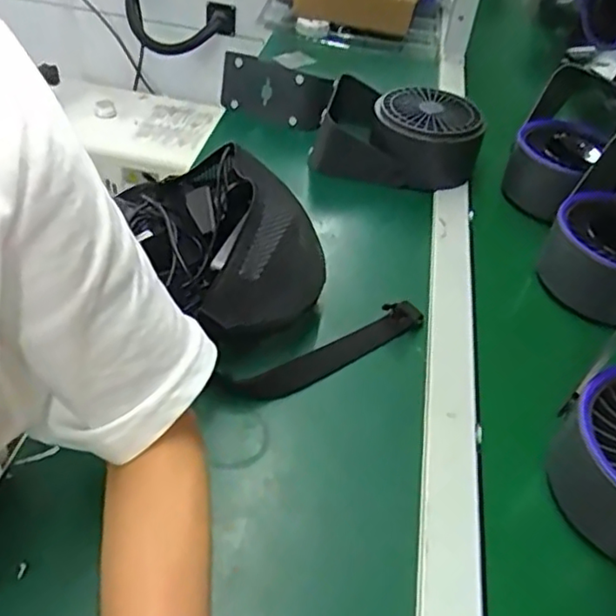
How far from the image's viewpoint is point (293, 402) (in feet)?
1.73

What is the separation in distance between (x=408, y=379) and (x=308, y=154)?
369 mm

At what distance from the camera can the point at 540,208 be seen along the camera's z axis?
748mm

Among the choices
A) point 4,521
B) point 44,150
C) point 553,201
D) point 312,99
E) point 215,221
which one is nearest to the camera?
point 44,150

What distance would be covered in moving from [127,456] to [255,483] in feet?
0.40

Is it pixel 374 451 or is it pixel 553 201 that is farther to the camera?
pixel 553 201

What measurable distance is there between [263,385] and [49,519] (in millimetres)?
198

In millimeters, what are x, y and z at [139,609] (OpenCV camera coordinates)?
(-83, 149, 311)

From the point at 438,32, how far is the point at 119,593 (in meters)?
1.12

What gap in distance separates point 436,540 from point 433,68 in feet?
2.85

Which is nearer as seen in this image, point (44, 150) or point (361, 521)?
point (44, 150)

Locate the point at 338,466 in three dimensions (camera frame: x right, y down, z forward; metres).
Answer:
(0.023, 0.123, 0.486)

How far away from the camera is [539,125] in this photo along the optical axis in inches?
30.31

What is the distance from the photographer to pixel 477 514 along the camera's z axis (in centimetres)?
46.3

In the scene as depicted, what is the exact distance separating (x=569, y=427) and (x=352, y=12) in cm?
91.3

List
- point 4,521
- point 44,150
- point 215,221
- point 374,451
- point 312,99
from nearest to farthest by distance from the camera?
1. point 44,150
2. point 4,521
3. point 374,451
4. point 215,221
5. point 312,99

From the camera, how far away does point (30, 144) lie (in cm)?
27.6

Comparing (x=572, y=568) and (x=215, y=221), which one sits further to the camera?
(x=215, y=221)

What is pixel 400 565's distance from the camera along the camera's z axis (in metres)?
0.43

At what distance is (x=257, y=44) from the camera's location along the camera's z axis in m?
1.47

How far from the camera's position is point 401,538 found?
445 millimetres

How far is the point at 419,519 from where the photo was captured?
1.488 feet

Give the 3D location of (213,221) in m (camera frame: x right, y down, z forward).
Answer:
(-0.094, -0.086, 0.626)
